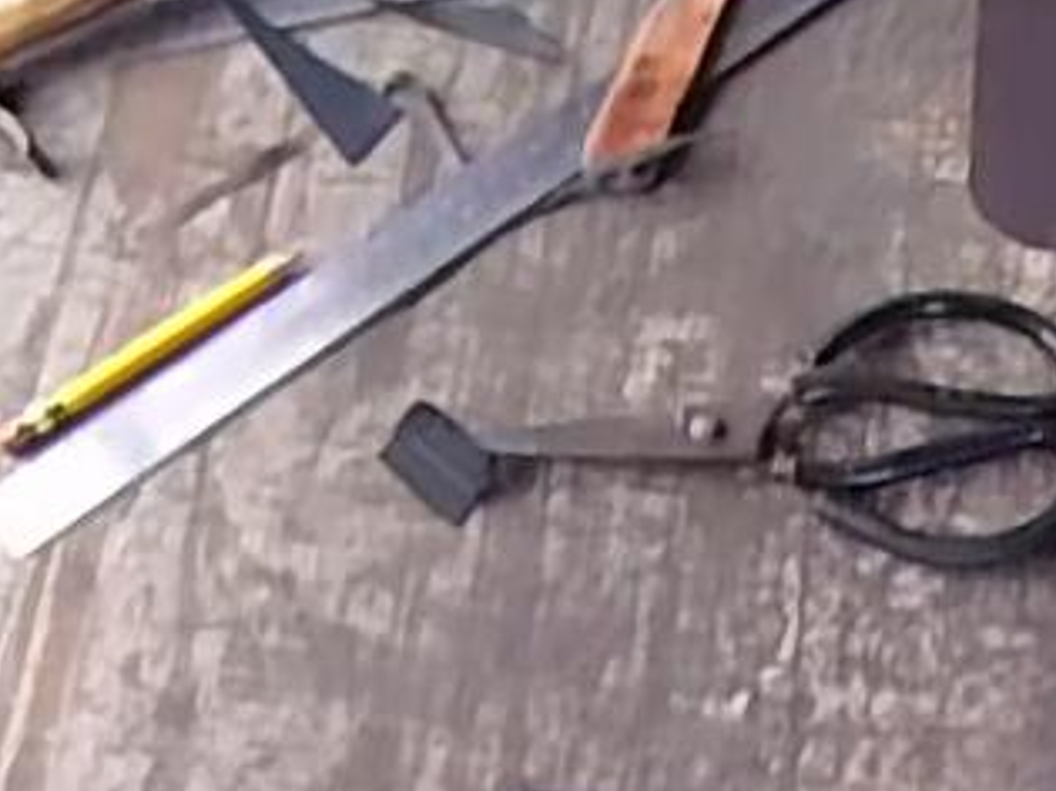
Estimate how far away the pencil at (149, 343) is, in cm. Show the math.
Edge pixels: (0, 449), (301, 256)
Actual span across the line of sight ≈ 12.9 cm
Span in pixels = √((301 − 0)² + (449 − 256)²) = 358 px
Focal length ≈ 1880 px
Depth = focal length × actual span ÷ span in pixels = 1880 × 12.9 ÷ 358 = 67.7 cm
